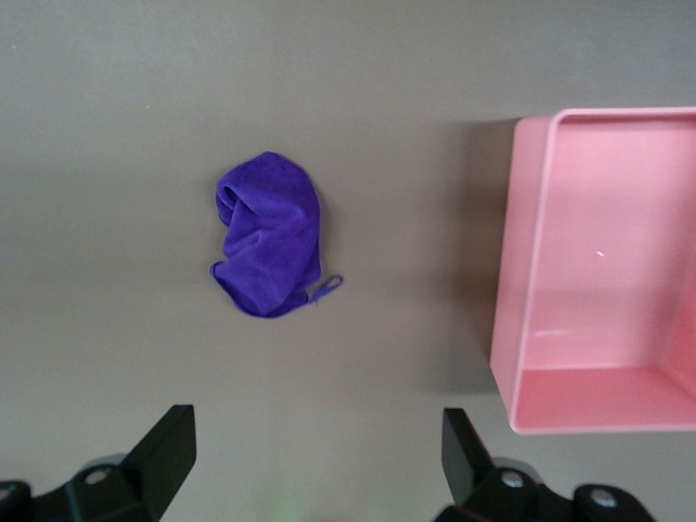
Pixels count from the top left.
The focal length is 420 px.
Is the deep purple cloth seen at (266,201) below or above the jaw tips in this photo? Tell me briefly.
In the photo, the deep purple cloth seen at (266,201) is above the jaw tips.
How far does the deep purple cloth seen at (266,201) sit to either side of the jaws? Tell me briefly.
6.6 cm to the left, more or less.
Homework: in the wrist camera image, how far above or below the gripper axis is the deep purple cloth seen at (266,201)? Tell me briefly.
9.0 cm up in the tool frame.
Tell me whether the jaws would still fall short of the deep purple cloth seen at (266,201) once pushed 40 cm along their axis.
no
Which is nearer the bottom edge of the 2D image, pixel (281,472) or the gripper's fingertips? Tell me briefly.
Pixel (281,472) is nearer the bottom of the 2D image than the gripper's fingertips.
